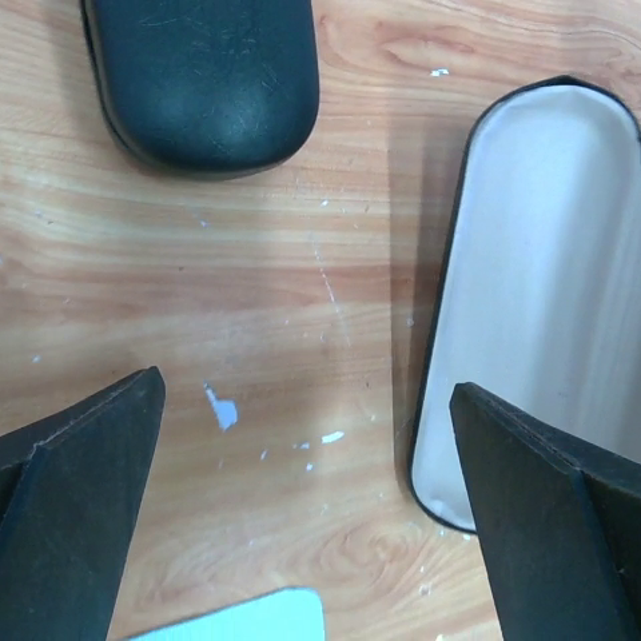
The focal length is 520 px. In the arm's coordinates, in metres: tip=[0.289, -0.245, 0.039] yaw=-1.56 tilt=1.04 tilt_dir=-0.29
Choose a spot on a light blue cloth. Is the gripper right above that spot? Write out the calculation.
Light blue cloth: at (289, 614)
Spot straight below the gripper: (266, 387)
Offset right in the picture ≈ 0.013 m
Offset up in the picture ≈ -0.077 m
Picture right, in the arm's axes = (cos(yaw), sin(yaw)) = (cos(-1.56), sin(-1.56)) = (0.011, -1.000)
Picture up, in the arm's axes = (-sin(yaw), cos(yaw)) = (1.000, 0.011)
Move = offset right × picture right + offset up × picture up = 0.013 × (0.011, -1.000) + (-0.077) × (1.000, 0.011) = (-0.077, -0.014) m
Goal = tip + move = (0.289, -0.245) + (-0.077, -0.014) = (0.212, -0.259) m
Distance to move = √((-0.077)² + (-0.014)²) = 0.078 m
Lined up (within 0.02 m)? 0.078 ≥ 0.02, so no
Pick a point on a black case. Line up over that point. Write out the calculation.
Black case: at (208, 83)
Spot straight below the gripper: (266, 387)
Offset right in the picture ≈ -0.034 m
Offset up in the picture ≈ 0.078 m
Picture right, in the arm's axes = (cos(yaw), sin(yaw)) = (cos(-1.56), sin(-1.56)) = (0.011, -1.000)
Picture up, in the arm's axes = (-sin(yaw), cos(yaw)) = (1.000, 0.011)
Move = offset right × picture right + offset up × picture up = -0.034 × (0.011, -1.000) + 0.078 × (1.000, 0.011) = (0.078, 0.035) m
Goal = tip + move = (0.289, -0.245) + (0.078, 0.035) = (0.367, -0.210) m
Distance to move = √(0.078² + 0.035²) = 0.085 m
Lined up already (within 0.02 m)? 0.085 ≥ 0.02, so no
